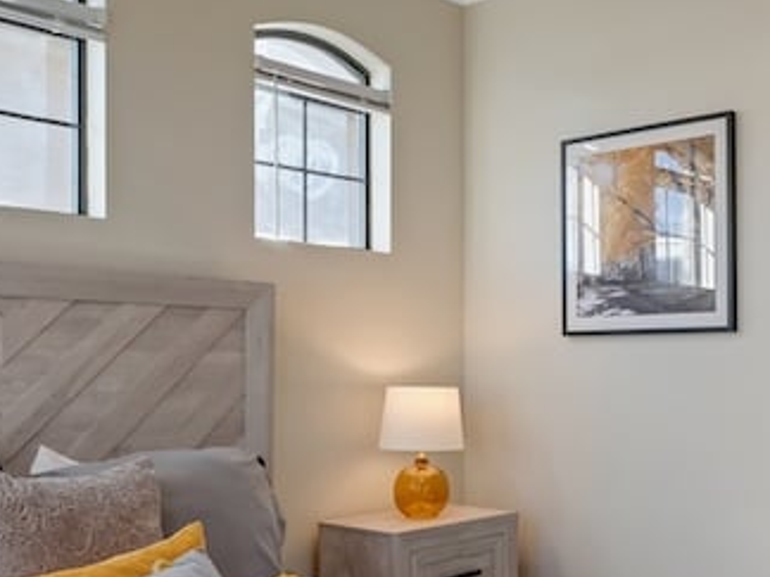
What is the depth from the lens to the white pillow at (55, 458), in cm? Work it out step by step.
Edge pixels: (30, 464), (78, 464)
Actual size parallel to the image plane: about 12.1 cm
Size in pixels = 78 - 30 = 48 px
Focal length: about 1080 px
Distance from the camera = focal length * actual size / size in pixels = 1080 * 12.1 / 48 = 272.2 cm
